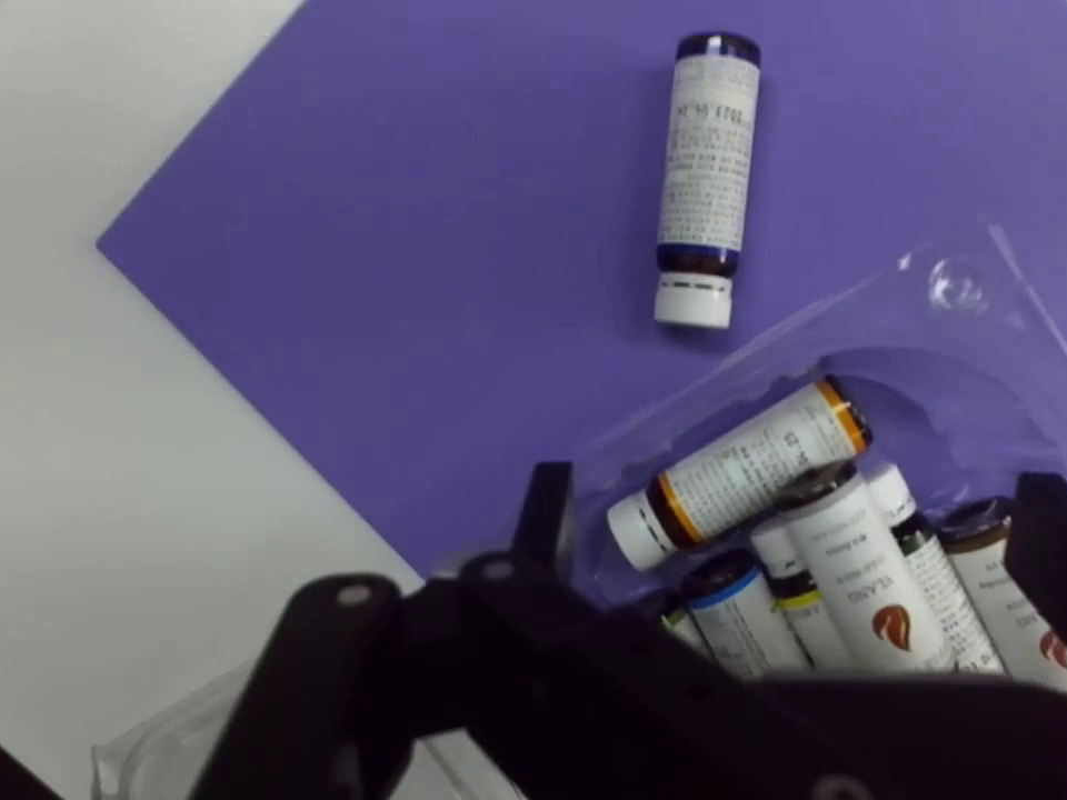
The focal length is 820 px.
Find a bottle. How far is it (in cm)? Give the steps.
Position in the image: (720, 57)
Edges: (665, 175), (747, 183)
Size in the image = √((747 − 665)² + (183 − 175)²) = 82 px
Real size ≈ 2.3 cm
Depth = focal length × real size ÷ size in the image = 820 × 2.3 ÷ 82 = 23.0 cm
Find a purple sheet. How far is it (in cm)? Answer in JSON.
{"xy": [385, 235], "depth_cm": 25.5}
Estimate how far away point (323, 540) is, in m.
0.27
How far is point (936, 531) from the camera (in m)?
0.24
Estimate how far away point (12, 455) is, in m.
0.27
